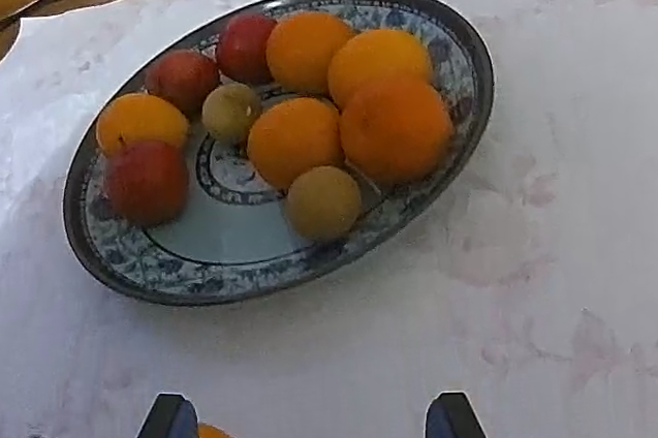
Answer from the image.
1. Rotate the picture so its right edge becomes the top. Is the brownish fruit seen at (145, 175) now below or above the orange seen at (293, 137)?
Below
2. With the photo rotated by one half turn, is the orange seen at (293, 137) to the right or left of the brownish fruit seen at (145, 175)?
Left
